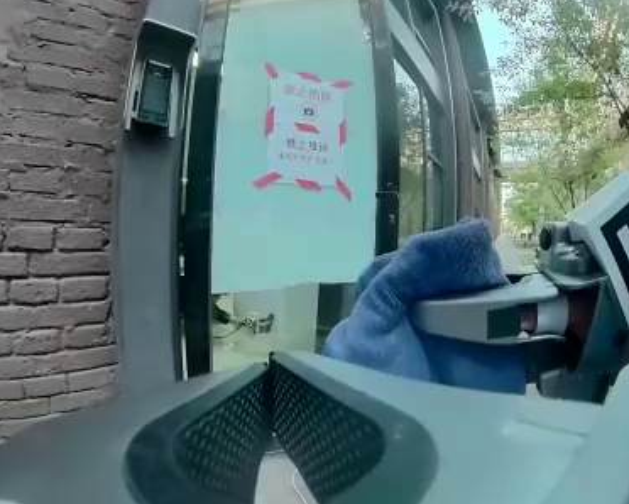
distance camera point (x=376, y=115)
(in millimetres) Answer in JSON.
Answer:
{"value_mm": 972}
Please compare point (x=93, y=129) and point (x=298, y=90) and say which is nearer to the camera. Answer in JSON.
Answer:
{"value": "point (x=93, y=129)"}
Please report how much more distance separates the camera from point (x=497, y=169) than from point (x=327, y=217). (in millimetres) Answer in JSON.
Answer:
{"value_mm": 3237}
depth from camera for point (x=266, y=193)
(in millimetres) Answer in JSON.
Answer:
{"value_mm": 836}
the depth at point (x=330, y=78) (millimetres)? Answer in JSON.
Answer:
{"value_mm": 880}
How much distance lies between point (x=298, y=90) and point (x=327, y=217), point to point (millimetres)? Answer in JSON.
Answer:
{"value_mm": 486}
